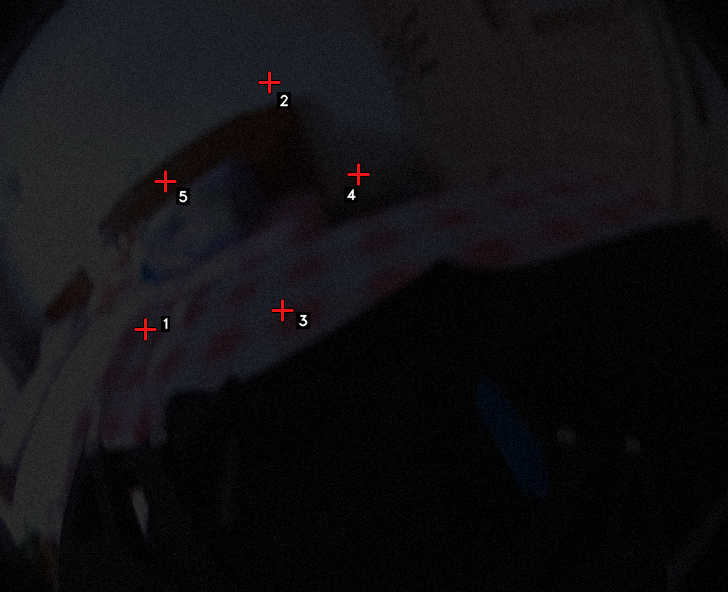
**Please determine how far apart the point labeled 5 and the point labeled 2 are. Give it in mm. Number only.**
900

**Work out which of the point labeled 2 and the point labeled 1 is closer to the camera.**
point labeled 1

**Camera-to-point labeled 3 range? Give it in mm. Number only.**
338

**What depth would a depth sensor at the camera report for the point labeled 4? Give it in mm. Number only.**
1646

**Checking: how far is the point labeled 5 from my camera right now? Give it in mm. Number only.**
1361

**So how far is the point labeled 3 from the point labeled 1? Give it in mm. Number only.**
385

